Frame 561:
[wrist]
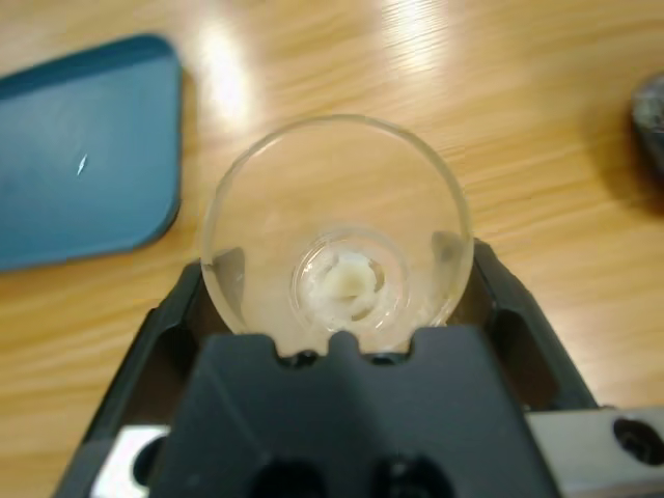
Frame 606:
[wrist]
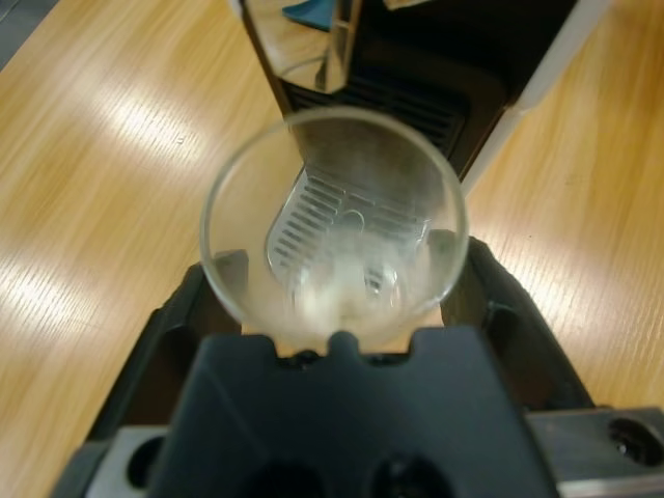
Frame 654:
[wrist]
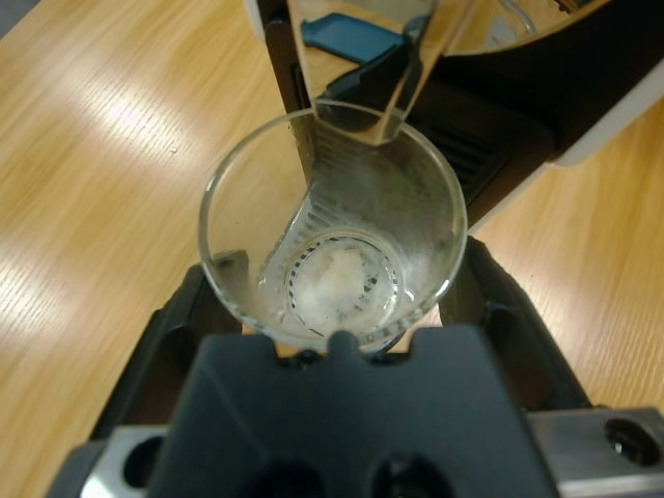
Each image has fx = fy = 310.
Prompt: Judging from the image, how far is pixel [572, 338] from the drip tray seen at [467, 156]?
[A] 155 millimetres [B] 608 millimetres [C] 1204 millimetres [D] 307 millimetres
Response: [A]

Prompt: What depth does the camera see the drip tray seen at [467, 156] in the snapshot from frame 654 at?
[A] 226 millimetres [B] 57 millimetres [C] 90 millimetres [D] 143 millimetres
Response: [C]

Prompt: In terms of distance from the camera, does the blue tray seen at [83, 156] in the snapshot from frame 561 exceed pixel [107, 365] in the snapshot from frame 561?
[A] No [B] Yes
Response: [B]

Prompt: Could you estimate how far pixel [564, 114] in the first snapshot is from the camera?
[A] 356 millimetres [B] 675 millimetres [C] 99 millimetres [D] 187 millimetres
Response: [D]

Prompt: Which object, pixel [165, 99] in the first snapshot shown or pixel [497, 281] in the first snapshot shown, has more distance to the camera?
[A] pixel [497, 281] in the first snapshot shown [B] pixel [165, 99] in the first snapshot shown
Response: [B]

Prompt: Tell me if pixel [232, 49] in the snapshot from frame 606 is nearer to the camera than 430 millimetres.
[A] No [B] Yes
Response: [B]

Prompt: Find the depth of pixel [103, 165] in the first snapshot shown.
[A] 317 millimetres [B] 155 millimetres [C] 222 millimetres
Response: [C]

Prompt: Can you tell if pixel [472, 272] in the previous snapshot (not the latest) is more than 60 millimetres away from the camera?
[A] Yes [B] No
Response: [A]

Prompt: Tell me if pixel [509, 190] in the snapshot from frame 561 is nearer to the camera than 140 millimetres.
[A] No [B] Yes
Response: [A]

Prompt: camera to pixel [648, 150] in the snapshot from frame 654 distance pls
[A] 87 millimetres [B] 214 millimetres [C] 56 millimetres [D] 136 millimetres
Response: [B]

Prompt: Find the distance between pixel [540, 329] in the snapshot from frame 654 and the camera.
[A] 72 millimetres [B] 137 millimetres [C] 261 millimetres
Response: [A]

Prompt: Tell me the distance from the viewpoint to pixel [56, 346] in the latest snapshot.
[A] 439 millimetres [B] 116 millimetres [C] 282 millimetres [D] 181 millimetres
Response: [D]

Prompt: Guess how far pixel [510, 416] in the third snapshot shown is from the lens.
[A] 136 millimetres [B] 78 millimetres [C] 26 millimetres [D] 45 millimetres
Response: [D]

